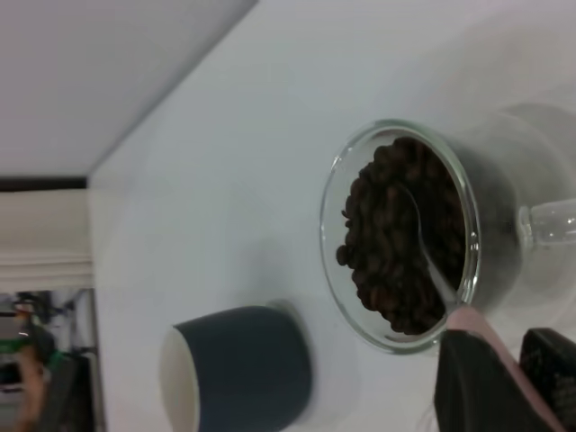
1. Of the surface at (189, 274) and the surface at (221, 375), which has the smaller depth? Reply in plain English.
The surface at (221, 375) sits closer.
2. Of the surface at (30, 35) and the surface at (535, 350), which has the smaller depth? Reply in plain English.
The surface at (535, 350) sits closer.
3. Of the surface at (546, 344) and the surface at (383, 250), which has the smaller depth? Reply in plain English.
The surface at (546, 344) sits closer.
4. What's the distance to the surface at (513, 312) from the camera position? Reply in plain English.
Looks like 251 mm.
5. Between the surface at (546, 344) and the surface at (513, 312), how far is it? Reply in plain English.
My estimate is 147 mm.
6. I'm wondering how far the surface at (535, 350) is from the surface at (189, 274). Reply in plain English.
The distance is about 483 mm.
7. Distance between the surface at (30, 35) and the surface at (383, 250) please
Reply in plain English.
They're about 396 mm apart.
